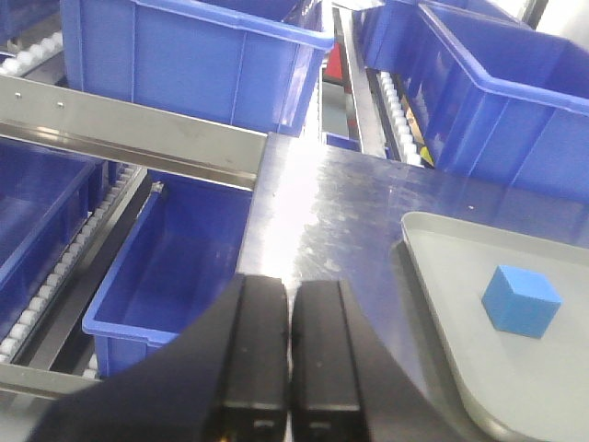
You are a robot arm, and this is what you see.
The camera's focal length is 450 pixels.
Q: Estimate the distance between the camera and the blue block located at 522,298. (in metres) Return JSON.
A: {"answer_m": 0.310}
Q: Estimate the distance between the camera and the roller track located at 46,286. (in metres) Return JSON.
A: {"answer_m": 0.963}
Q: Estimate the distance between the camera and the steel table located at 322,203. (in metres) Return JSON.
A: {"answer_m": 0.447}
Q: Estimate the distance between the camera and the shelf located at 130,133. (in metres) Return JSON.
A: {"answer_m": 0.612}
